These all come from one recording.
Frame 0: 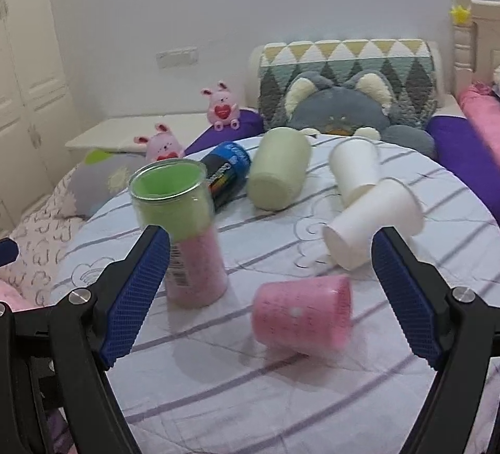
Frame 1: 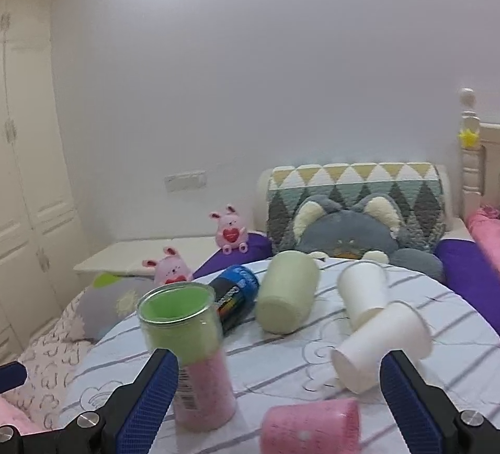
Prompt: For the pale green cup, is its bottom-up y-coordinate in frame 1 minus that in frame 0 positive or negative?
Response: negative

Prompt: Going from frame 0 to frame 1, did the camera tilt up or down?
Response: up

